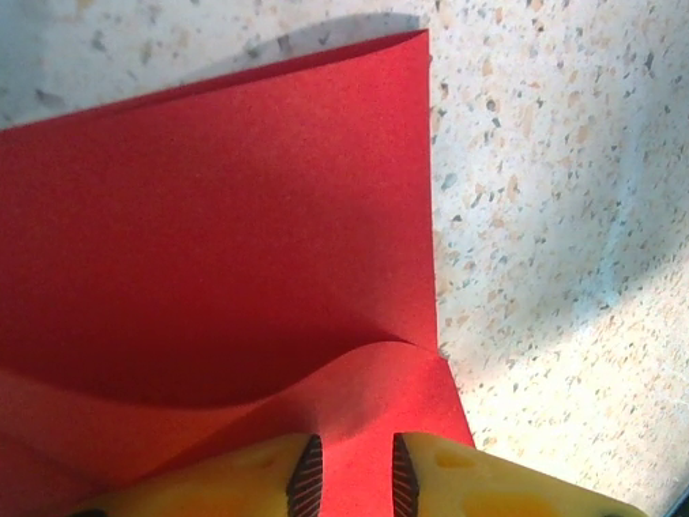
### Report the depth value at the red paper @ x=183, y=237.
6.2 cm

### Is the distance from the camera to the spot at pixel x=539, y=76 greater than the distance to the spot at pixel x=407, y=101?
yes

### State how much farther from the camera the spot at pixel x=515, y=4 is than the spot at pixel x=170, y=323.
2.2 cm

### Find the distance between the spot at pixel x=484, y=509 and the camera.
6.8 cm

